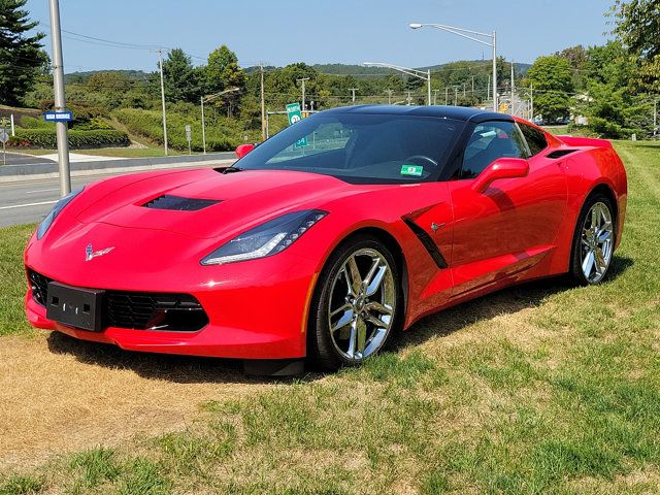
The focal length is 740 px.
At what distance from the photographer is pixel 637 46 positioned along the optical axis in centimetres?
3500

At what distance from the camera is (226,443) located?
2912mm

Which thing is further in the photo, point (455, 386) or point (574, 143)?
point (574, 143)

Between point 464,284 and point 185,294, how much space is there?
6.23ft

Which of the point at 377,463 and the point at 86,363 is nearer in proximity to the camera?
the point at 377,463

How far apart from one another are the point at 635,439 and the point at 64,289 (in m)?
2.66

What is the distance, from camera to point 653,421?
319 cm

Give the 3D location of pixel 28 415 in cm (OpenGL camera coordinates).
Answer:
(-133, -74, -327)

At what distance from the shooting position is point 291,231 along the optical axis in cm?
357

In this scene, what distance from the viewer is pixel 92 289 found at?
351 cm

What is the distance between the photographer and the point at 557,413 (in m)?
3.32

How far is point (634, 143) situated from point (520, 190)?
42.0 meters

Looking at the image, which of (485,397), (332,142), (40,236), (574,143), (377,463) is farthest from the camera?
(574,143)

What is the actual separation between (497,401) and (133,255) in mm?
1855

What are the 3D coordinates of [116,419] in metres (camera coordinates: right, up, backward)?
(-0.93, -0.75, -3.23)

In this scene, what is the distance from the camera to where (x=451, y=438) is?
304cm

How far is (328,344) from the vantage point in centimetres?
369

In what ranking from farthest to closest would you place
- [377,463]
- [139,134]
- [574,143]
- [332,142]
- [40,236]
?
[139,134] → [574,143] → [332,142] → [40,236] → [377,463]

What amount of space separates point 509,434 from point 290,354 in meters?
1.09

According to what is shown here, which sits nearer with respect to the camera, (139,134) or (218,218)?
(218,218)

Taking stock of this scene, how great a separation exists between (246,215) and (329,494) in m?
1.60

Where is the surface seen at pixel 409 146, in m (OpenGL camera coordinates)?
(0.51, 0.64, -4.72)

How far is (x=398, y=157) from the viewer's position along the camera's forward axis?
15.2ft
